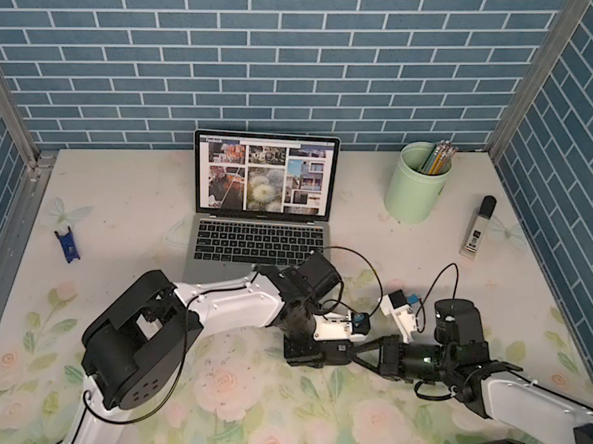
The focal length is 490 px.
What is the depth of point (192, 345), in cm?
51.5
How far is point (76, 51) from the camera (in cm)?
103.8
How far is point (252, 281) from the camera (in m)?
0.64
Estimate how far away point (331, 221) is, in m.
1.10
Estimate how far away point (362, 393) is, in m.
0.86
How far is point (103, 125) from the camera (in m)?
1.20
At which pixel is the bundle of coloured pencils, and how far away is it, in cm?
(438, 160), 100.5 cm
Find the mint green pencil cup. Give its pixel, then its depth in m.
(412, 196), 1.055 m
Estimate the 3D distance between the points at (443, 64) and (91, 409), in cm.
96.5
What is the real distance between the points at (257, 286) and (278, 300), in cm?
3.4
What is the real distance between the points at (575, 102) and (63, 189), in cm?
113.1
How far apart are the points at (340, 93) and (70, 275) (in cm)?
72.0
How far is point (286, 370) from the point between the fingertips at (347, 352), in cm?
11.8
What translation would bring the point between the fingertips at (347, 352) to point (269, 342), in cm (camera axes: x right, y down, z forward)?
-13.4, 0.4, 7.1
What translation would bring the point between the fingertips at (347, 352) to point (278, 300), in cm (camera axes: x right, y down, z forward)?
-13.5, -13.3, -19.8
